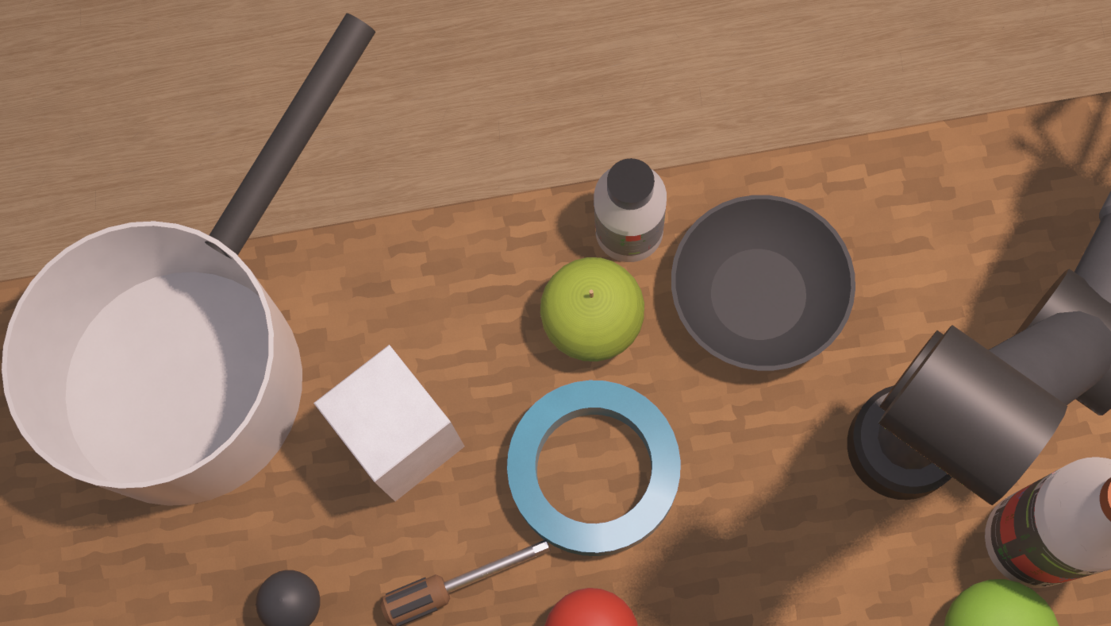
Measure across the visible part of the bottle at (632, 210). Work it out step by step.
True span ~ 4.5 cm
Edges: (594, 210), (665, 210)
Apparent span = 665 - 594 = 71 px
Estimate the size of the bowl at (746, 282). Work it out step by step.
True span ~ 12.1 cm
Edges: (671, 282), (855, 282)
Apparent span = 855 - 671 = 184 px
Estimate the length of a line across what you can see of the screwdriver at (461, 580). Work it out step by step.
True span ~ 11.3 cm
Edges: (383, 613), (548, 545)
Apparent span = sqrt((548 - 383)**2 + (613 - 545)**2) = 178 px
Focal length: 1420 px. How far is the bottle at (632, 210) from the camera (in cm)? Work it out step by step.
Distance = focal length * true span / apparent span = 1420 * 4.5 / 71 = 90.0 cm
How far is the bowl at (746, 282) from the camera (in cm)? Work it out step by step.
Distance = focal length * true span / apparent span = 1420 * 12.1 / 184 = 93.4 cm
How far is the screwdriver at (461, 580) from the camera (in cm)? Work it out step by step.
Distance = focal length * true span / apparent span = 1420 * 11.3 / 178 = 90.1 cm
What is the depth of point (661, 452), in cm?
91.8
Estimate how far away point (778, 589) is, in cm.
91.5
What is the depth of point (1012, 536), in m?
0.857
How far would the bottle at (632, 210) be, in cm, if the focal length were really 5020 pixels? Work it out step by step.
Distance = focal length * true span / apparent span = 5020 * 4.5 / 71 = 318.2 cm
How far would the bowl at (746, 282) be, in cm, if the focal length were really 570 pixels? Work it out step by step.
Distance = focal length * true span / apparent span = 570 * 12.1 / 184 = 37.5 cm
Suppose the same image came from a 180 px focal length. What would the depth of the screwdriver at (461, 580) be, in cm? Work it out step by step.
Distance = focal length * true span / apparent span = 180 * 11.3 / 178 = 11.4 cm
